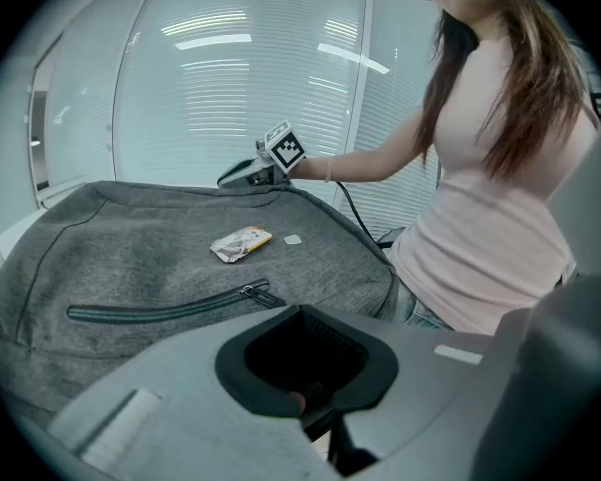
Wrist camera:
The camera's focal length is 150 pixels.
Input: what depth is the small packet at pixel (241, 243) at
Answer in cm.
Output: roughly 16.5 cm
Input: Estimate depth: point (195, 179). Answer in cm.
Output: roughly 51.9 cm
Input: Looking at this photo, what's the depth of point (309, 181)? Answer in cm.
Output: roughly 58.8 cm
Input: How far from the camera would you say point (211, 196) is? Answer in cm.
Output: roughly 23.7 cm
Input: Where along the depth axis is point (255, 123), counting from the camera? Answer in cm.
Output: roughly 45.6 cm
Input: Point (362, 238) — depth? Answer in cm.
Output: roughly 19.4 cm
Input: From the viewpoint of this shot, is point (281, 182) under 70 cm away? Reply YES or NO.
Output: YES
